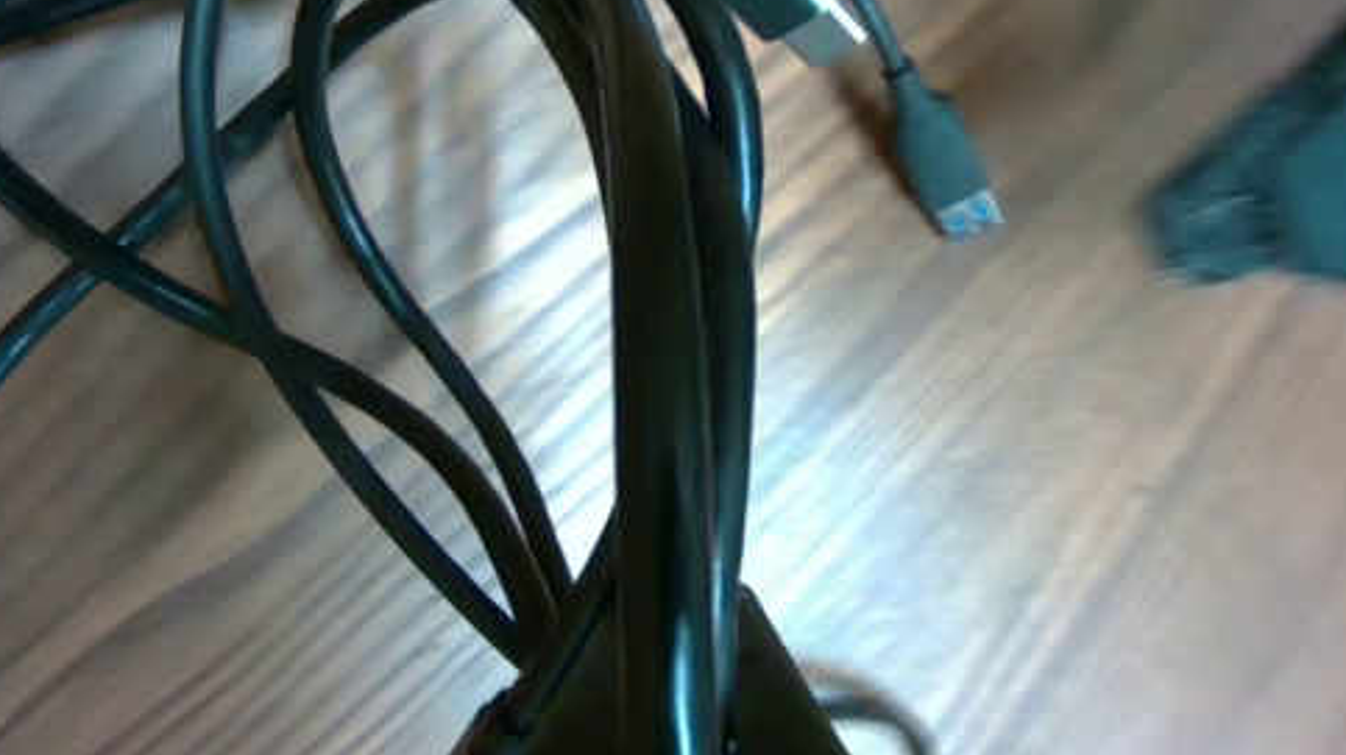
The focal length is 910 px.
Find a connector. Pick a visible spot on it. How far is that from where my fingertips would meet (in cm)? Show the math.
Where the fingertips would meet: pixel (690, 623), depth ≈ 9.5 cm
Connector: pixel (934, 149), depth ≈ 19.4 cm
Forward = object depth − fingertip depth = 19.4 − 9.5 = 9.9 cm
Right of the fingertips ≈ 5.1 cm
Down from the fingertips ≈ -6.7 cm
Total distance = √(forward² + right² + down²) = √(9.9² + 5.1² + (-6.7)²) = 13.0 cm
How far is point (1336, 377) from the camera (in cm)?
28.2
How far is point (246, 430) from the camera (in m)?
0.15
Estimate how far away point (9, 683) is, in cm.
14.4
